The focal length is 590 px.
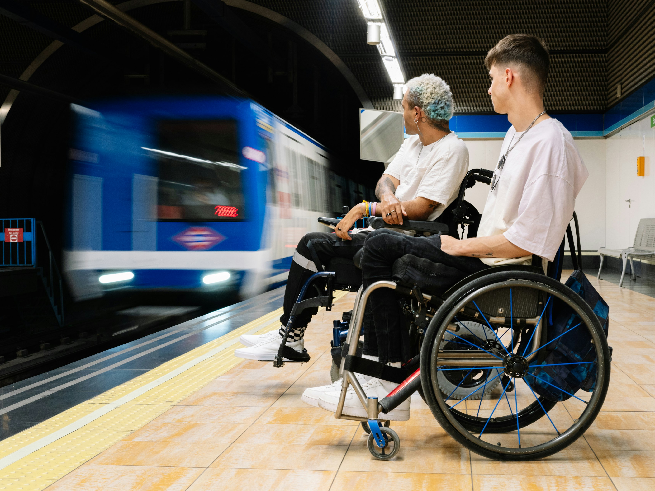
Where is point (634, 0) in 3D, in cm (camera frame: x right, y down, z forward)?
(469, -373, 909)

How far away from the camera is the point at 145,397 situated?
289 centimetres

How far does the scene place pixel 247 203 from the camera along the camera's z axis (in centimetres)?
703

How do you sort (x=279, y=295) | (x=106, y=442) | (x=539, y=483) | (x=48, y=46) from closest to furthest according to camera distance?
1. (x=539, y=483)
2. (x=106, y=442)
3. (x=279, y=295)
4. (x=48, y=46)

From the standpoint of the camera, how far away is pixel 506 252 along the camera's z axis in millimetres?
1949

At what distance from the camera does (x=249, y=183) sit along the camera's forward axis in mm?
7045

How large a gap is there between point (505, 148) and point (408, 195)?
0.58 metres

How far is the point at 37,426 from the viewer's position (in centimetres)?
251

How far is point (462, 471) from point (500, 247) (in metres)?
0.74

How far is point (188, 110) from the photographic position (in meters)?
6.74

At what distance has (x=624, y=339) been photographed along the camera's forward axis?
435cm

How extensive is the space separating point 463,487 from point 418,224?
884mm

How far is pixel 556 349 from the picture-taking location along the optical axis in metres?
1.94

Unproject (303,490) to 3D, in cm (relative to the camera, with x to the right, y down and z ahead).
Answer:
(-7, 75, 181)

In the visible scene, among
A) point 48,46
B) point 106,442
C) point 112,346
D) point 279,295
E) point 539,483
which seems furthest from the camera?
point 48,46

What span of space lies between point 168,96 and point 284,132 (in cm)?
191

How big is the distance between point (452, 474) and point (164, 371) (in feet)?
6.59

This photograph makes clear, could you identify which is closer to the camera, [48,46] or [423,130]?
[423,130]

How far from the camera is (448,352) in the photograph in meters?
1.98

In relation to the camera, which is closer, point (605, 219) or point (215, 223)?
point (215, 223)

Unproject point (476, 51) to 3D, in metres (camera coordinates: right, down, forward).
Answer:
(2.68, -3.50, 10.71)

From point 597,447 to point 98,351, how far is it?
4804 millimetres

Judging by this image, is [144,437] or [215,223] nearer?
[144,437]
